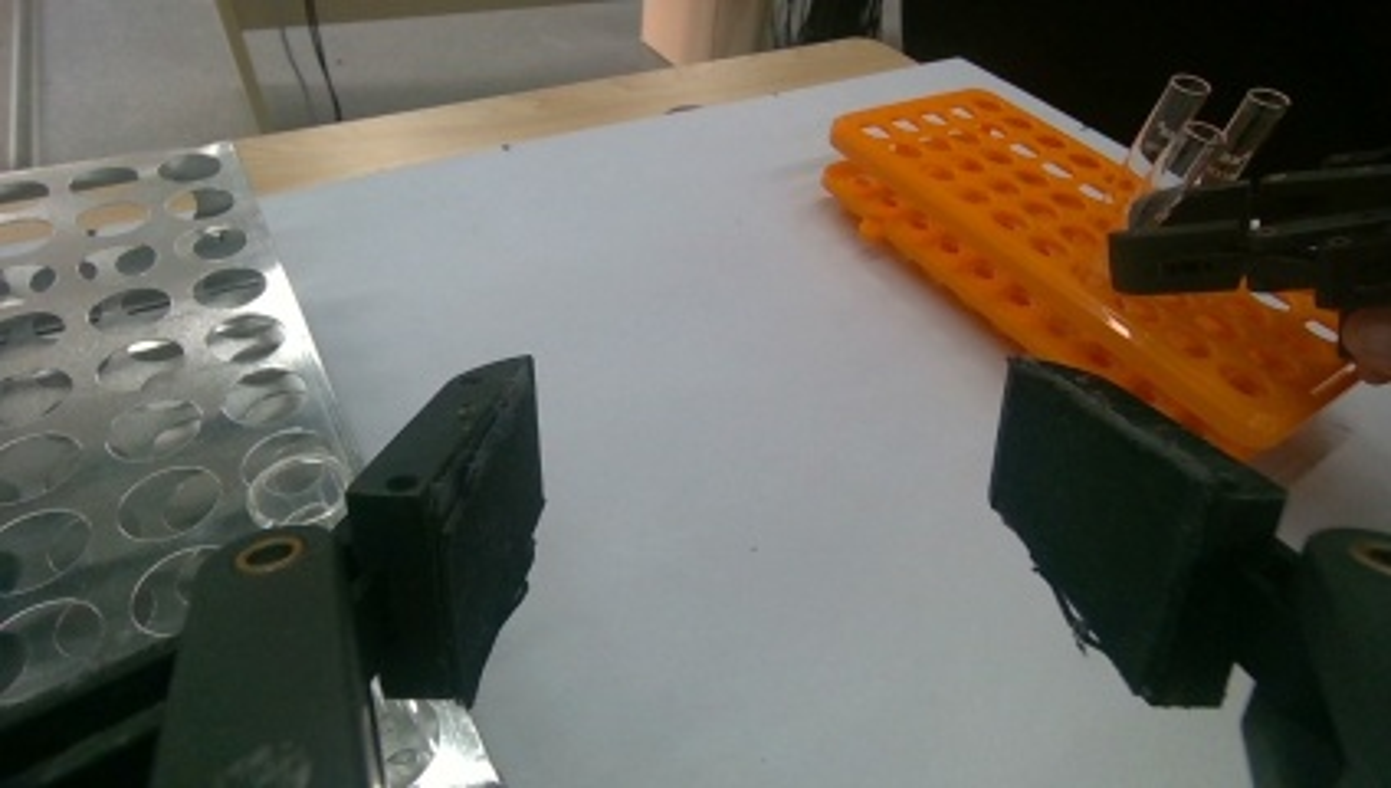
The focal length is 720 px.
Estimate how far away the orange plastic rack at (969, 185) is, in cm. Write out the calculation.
Physical span ~ 23.9 cm
Edges: (862, 112), (1304, 418)
Span in the image = sqrt((1304 - 862)**2 + (418 - 112)**2) = 538 px
Depth = focal length * physical span / span in the image = 720 * 23.9 / 538 = 32.0 cm
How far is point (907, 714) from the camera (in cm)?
21.3
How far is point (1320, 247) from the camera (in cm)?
23.1
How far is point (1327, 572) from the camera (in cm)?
6.1
